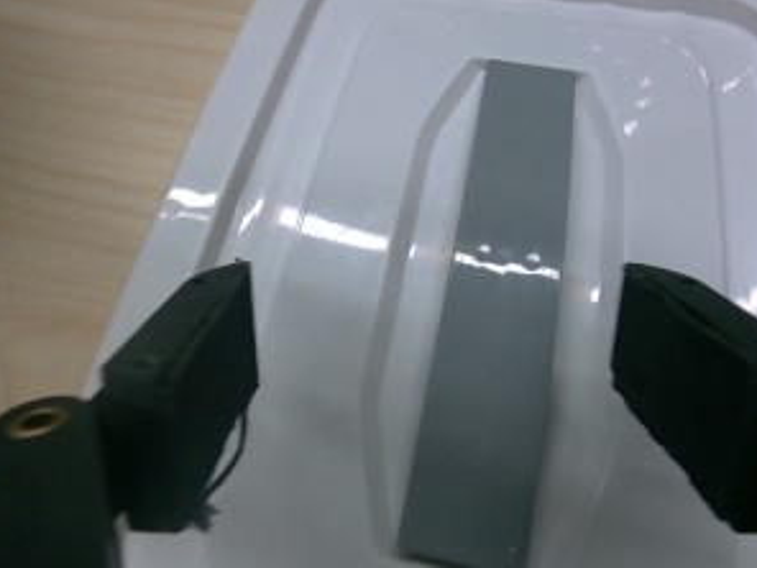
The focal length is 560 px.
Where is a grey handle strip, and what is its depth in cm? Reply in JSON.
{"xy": [466, 525], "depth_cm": 11.7}
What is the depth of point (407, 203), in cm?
15.0
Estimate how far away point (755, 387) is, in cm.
6.5
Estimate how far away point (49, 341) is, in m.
0.139
